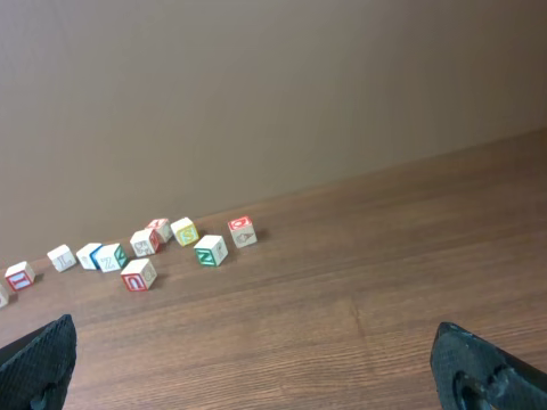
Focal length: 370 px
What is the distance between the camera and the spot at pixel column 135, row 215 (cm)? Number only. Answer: 63.2
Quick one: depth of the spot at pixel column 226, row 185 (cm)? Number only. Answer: 62.0
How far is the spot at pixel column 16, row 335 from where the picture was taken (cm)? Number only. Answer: 44.8
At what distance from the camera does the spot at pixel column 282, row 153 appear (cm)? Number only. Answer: 60.4
